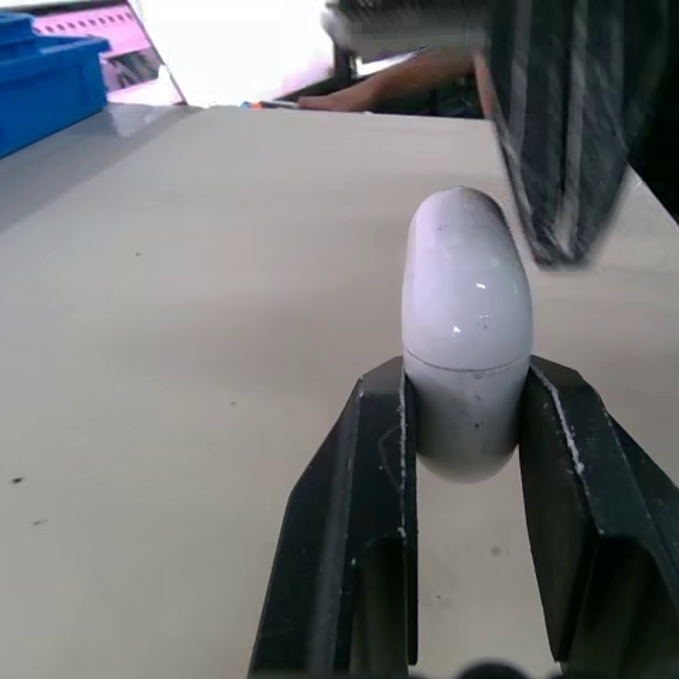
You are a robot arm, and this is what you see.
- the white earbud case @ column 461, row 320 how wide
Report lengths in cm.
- To grasp the white earbud case @ column 461, row 320, the gripper must open about 1.9 centimeters.
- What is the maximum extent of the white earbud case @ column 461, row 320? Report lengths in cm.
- Physically, the white earbud case @ column 461, row 320 is about 4.8 centimeters in length.
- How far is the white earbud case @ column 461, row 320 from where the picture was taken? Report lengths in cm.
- The image puts the white earbud case @ column 461, row 320 at a depth of 7.7 centimeters.
